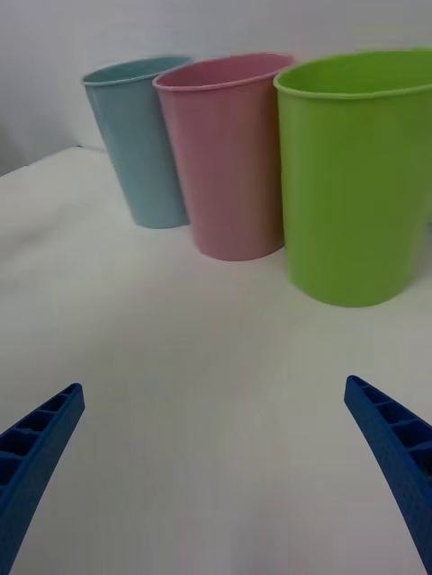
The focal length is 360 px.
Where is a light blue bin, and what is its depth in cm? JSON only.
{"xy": [139, 145], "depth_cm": 48.1}
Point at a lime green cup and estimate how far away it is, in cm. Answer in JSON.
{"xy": [355, 190], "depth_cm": 30.4}
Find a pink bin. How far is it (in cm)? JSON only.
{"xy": [229, 172], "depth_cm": 39.5}
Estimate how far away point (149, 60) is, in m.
0.550
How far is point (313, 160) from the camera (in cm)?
30.6
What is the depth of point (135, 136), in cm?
47.4
